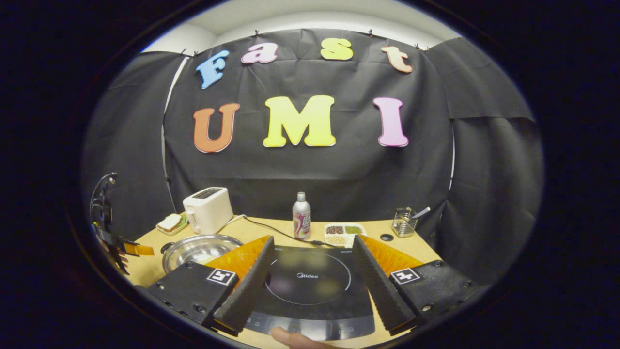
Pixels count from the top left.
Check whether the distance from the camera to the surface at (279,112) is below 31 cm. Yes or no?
no
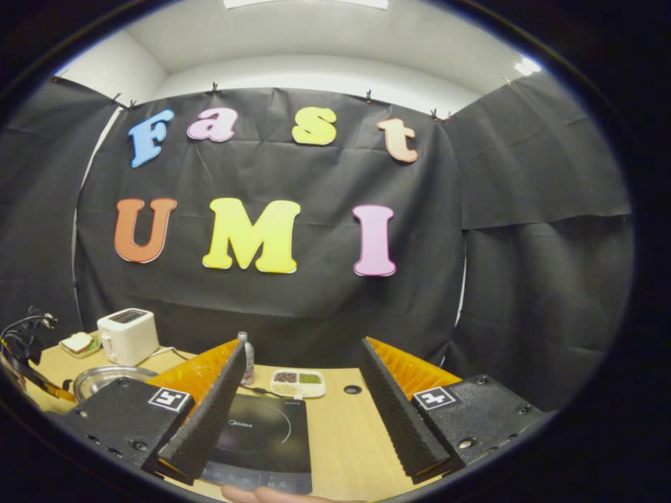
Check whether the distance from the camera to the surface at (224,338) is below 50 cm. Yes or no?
no
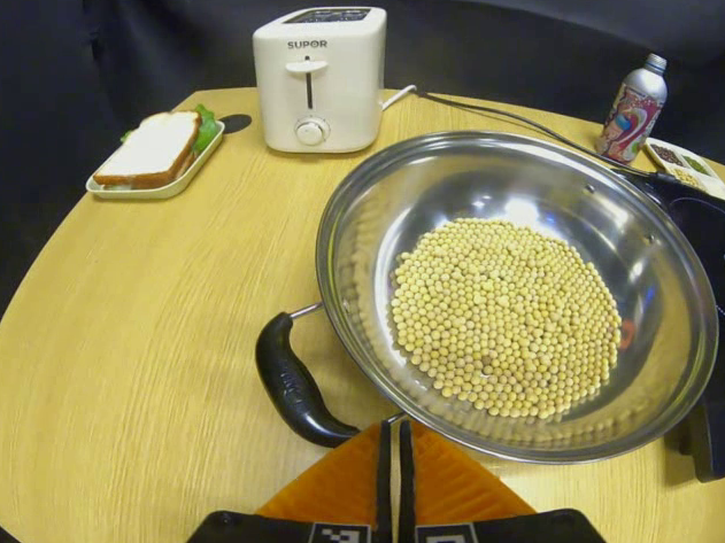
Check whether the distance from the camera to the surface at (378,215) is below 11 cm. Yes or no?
no
